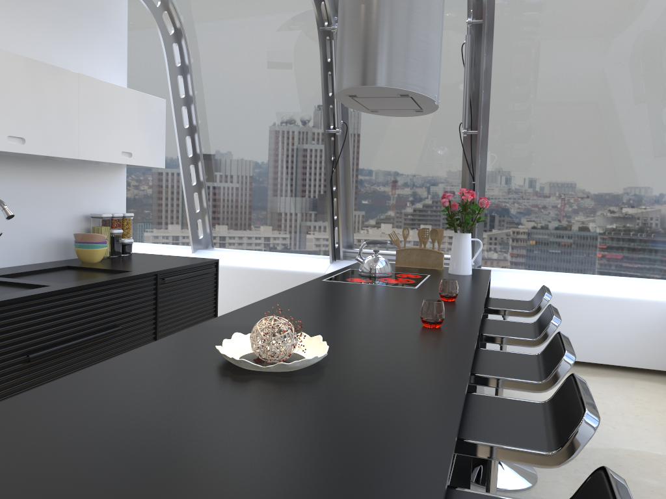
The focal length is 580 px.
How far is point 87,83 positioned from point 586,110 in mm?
3841

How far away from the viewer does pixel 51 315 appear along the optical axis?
275cm

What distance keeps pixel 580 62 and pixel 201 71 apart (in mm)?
3464

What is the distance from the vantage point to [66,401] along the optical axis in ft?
4.39

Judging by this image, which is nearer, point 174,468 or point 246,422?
point 174,468

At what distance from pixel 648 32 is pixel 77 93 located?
4184mm

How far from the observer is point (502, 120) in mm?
5031

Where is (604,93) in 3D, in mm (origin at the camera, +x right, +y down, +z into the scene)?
(2226, -1277, 4728)

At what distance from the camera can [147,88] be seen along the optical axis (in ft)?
19.4

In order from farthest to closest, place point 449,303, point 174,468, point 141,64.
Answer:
point 141,64 > point 449,303 > point 174,468

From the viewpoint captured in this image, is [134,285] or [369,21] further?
[134,285]

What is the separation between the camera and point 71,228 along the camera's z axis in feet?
13.0

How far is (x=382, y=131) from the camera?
17.6 ft

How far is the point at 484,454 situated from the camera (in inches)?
57.9

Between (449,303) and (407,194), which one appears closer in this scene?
(449,303)

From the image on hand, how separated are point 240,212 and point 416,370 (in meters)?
4.65

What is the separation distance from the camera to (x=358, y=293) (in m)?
3.02

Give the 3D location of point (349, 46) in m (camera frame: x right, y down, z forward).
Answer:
(0.09, -1.09, 3.08)

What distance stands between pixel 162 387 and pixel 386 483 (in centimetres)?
69

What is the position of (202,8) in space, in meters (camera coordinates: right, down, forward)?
(-1.20, -2.22, 5.31)

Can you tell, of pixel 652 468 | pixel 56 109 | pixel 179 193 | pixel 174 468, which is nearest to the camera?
pixel 174 468

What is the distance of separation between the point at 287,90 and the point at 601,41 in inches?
108

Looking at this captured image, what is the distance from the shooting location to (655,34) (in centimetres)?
448
